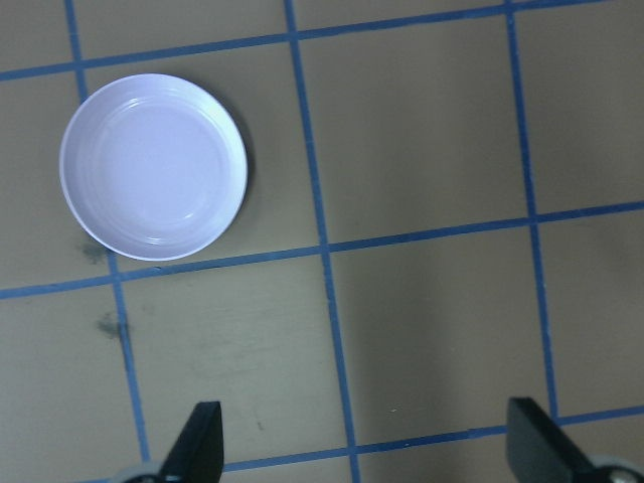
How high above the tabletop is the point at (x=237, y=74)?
Its height is 0.0 cm.
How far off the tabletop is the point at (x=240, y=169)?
Its height is 1.7 cm.
